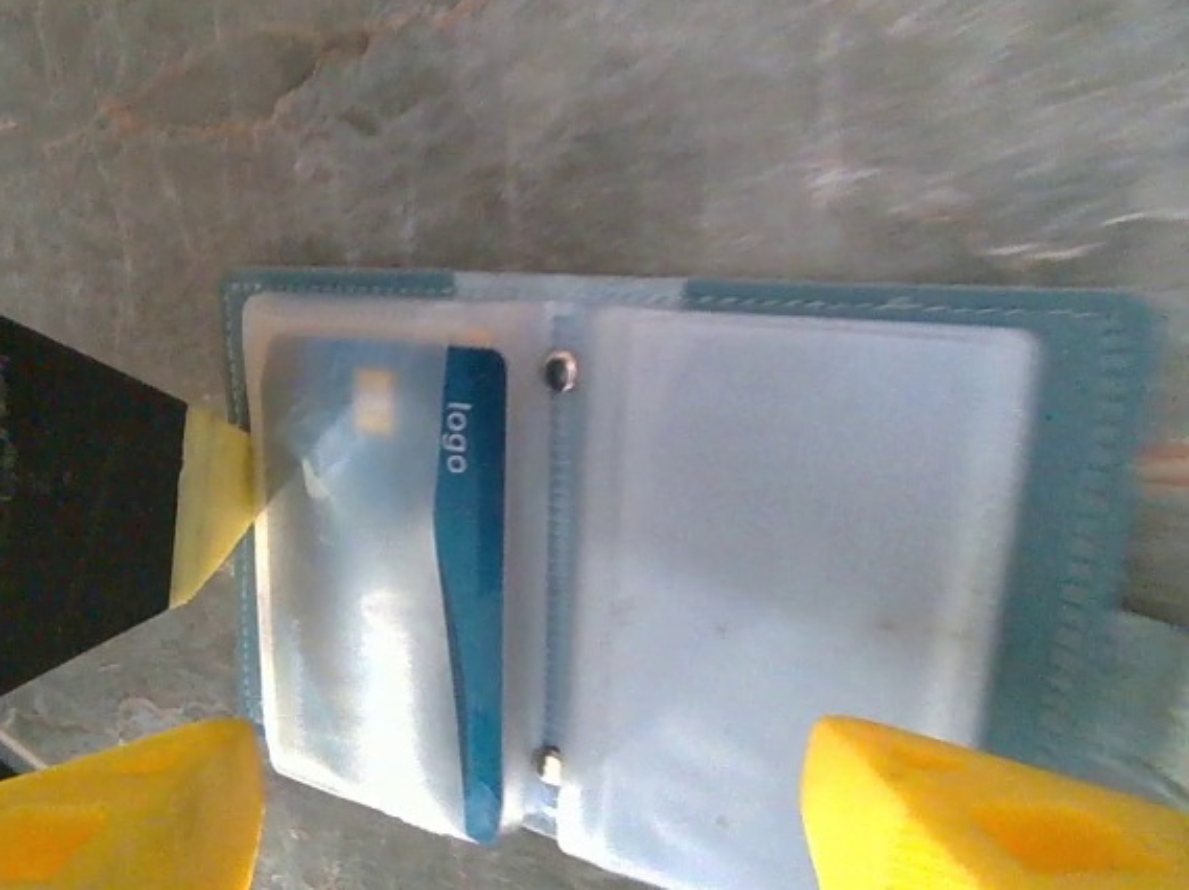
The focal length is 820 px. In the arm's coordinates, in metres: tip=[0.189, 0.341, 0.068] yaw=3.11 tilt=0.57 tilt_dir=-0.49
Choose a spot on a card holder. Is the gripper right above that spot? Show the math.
Card holder: pixel (1075, 479)
Going straight down, the gripper lands at: (677, 609)
Gap right in the image ≈ 0.052 m
Gap up in the image ≈ 0.028 m
Image right, in the arm's axes = (cos(yaw), sin(yaw)) = (cos(3.11), sin(3.11)) = (-1.000, 0.032)
Image up, in the arm's axes = (-sin(yaw), cos(yaw)) = (-0.032, -1.000)
Move = gap right × image right + gap up × image up = 0.052 × (-1.000, 0.032) + 0.028 × (-0.032, -1.000) = (-0.053, -0.026) m
Target = tip + move = (0.189, 0.341) + (-0.053, -0.026) = (0.136, 0.315) m
Length of the move = √((-0.053)² + (-0.026)²) = 0.059 m
Lined up (within 0.02 m)? 0.059 ≥ 0.02, so no
